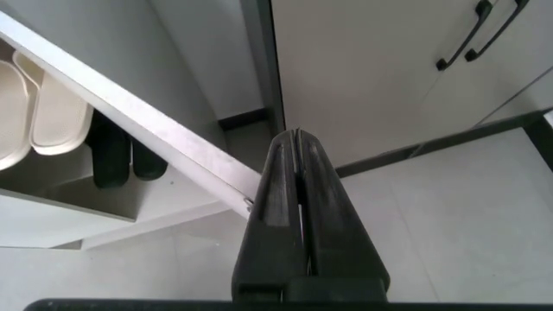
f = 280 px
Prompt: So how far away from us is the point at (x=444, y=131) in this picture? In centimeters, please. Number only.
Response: 77.5

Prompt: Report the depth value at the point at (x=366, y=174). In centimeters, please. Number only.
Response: 98.2

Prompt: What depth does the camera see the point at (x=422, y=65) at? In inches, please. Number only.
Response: 16.9

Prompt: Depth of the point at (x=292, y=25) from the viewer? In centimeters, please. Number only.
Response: 29.1

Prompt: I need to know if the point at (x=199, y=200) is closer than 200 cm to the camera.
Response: Yes.

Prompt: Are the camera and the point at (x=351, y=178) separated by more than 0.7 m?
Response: Yes.

